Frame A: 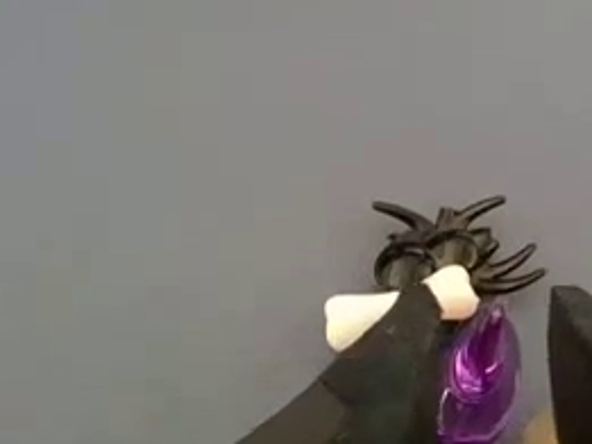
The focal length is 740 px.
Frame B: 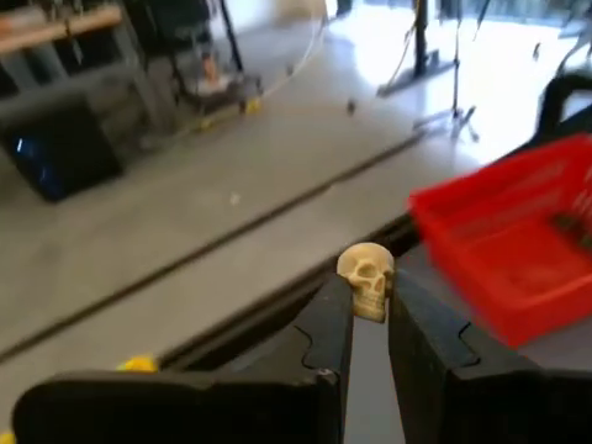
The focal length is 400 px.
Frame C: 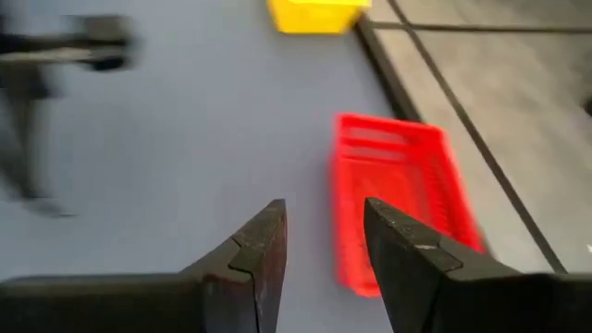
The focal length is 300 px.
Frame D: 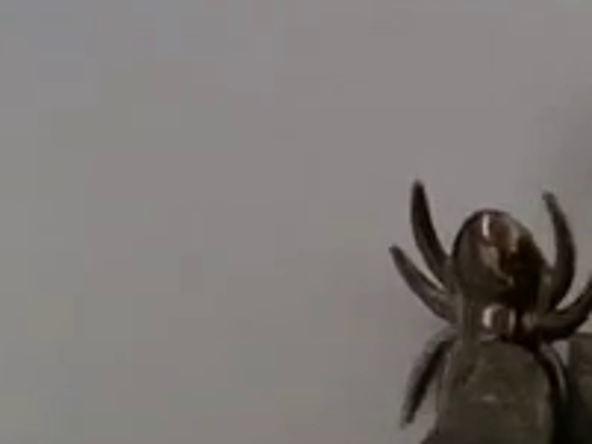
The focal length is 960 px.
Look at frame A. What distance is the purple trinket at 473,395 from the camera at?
~0.107 meters

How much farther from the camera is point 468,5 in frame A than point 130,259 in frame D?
0.039 meters

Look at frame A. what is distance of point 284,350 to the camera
~0.123 meters

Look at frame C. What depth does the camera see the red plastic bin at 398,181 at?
~0.317 meters

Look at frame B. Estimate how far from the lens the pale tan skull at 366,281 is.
~0.105 meters

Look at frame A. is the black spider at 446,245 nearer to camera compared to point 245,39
yes

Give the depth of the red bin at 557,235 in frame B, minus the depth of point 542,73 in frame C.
-1.833 meters

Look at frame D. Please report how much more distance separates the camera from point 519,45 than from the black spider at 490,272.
~0.025 meters

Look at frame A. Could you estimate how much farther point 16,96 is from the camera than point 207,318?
~0.032 meters

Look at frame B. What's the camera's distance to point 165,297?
~1.498 meters

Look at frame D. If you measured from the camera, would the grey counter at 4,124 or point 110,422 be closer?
point 110,422

